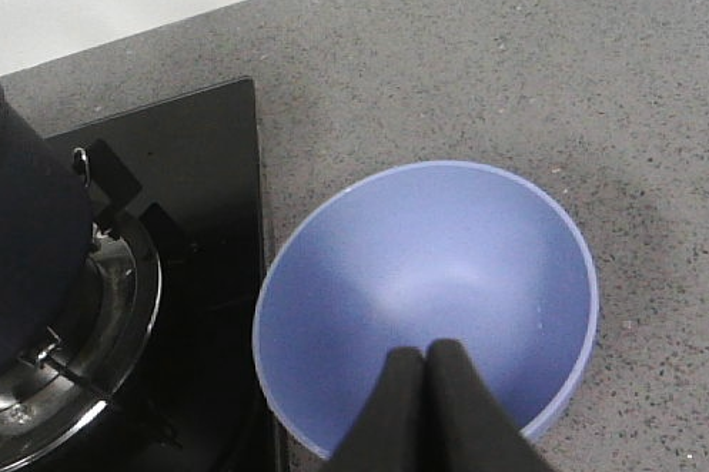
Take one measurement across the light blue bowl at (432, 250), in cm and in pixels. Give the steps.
Actual size ≈ 14.8 cm
Opposite edges: (256, 320), (597, 289)
Size in the image = √((597 - 256)² + (320 - 289)²) = 342 px
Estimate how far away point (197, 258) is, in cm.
42.9
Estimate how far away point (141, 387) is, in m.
0.382
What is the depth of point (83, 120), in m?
0.536
